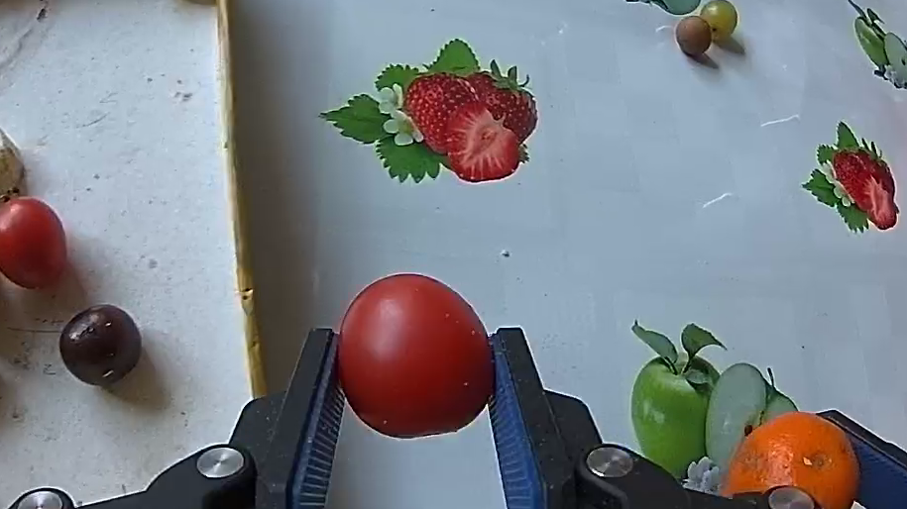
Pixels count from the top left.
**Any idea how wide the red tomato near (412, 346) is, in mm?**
28 millimetres

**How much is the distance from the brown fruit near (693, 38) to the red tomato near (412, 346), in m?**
0.279 metres

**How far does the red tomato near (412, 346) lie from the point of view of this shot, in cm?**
10.4 centimetres

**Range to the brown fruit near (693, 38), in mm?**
307 millimetres

